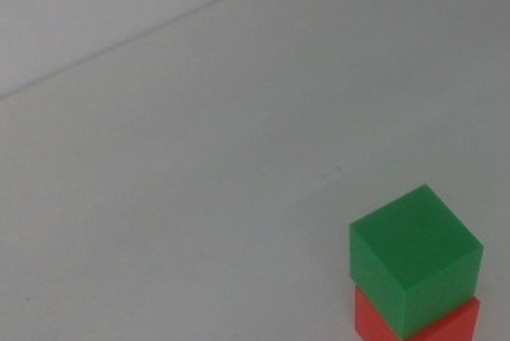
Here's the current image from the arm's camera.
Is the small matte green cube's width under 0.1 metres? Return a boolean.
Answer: true
